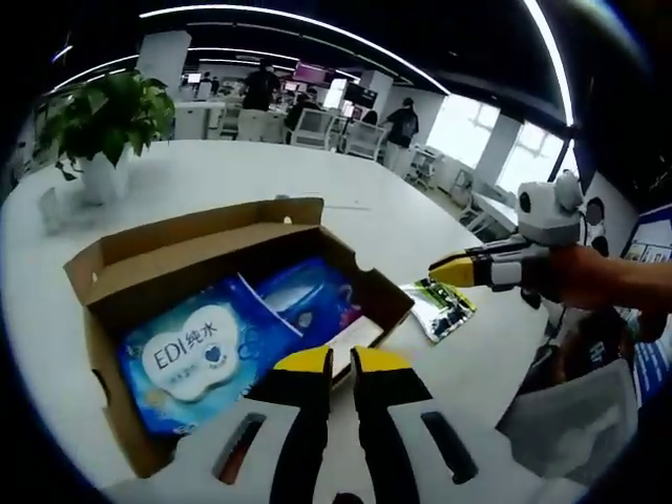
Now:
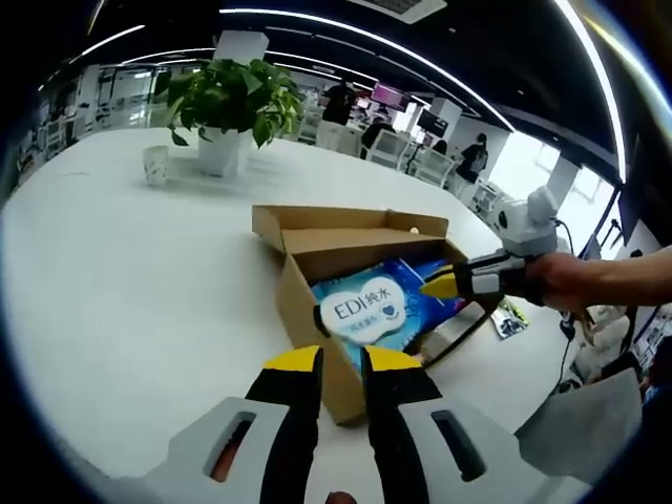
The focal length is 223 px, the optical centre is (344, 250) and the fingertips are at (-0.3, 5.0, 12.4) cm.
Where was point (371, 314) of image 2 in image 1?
[191, 361]
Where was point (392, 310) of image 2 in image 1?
[217, 354]
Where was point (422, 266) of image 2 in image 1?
[281, 274]
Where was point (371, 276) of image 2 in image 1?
[197, 306]
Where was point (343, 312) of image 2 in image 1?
[163, 360]
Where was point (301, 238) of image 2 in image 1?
[118, 274]
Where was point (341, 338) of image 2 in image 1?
[162, 394]
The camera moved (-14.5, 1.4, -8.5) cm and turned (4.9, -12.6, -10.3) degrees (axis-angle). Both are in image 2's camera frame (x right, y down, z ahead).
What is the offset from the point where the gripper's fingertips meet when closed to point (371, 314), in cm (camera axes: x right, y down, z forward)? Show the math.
Same point in image 1: (191, 361)
Lens distortion: too large to triangulate
Depth ≈ 24.4 cm
Right of the camera ≈ 3.0 cm
Down from the camera ≈ 7.3 cm
From the fingertips = (right, down, depth) − fingertips = (3.0, 7.3, 24.4) − (-0.3, 5.0, 12.4) = (3.3, 2.3, 12.0) cm
Would closing now pinch that exact spot? no
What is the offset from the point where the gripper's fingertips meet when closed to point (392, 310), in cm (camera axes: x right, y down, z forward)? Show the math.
Same point in image 1: (217, 354)
Lens distortion: too large to triangulate
Depth ≈ 25.3 cm
Right of the camera ≈ 5.7 cm
Down from the camera ≈ 7.1 cm
From the fingertips = (right, down, depth) − fingertips = (5.7, 7.1, 25.3) − (-0.3, 5.0, 12.4) = (6.0, 2.1, 12.9) cm
Would closing now pinch that exact spot? no
